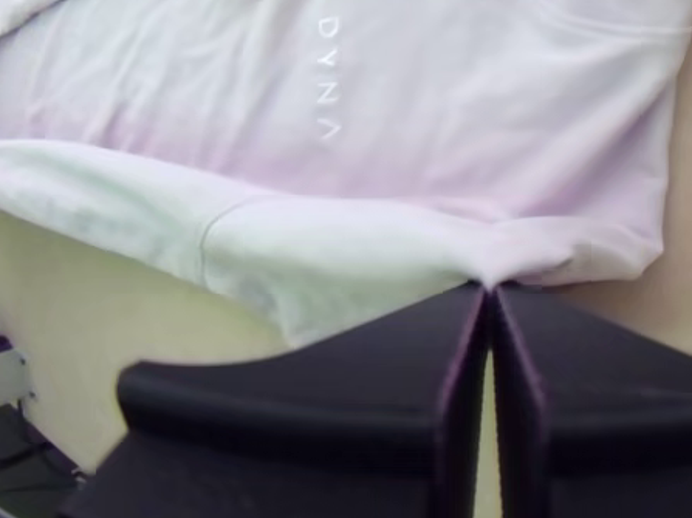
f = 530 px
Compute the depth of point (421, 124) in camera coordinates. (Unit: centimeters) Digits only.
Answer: 21.5
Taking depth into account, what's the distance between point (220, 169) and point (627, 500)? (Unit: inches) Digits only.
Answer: 10.5
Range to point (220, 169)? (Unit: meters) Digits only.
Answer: 0.279
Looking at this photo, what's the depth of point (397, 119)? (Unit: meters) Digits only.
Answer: 0.220
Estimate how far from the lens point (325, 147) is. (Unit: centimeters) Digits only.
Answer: 24.1
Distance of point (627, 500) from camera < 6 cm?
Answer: Yes.
